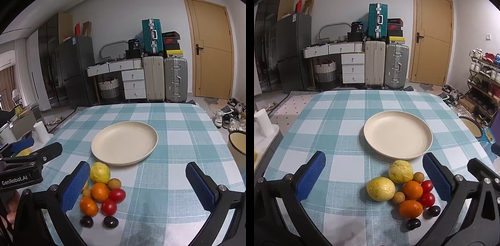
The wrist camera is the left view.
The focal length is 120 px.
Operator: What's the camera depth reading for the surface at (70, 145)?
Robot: The surface at (70, 145) sits about 40.2 centimeters away.
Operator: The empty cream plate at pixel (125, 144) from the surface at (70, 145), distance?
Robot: 21.3 centimeters or so.
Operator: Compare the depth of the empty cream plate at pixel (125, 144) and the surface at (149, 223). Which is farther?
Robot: Probably the empty cream plate at pixel (125, 144).
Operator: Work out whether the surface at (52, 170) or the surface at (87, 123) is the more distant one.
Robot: The farther one is the surface at (87, 123).
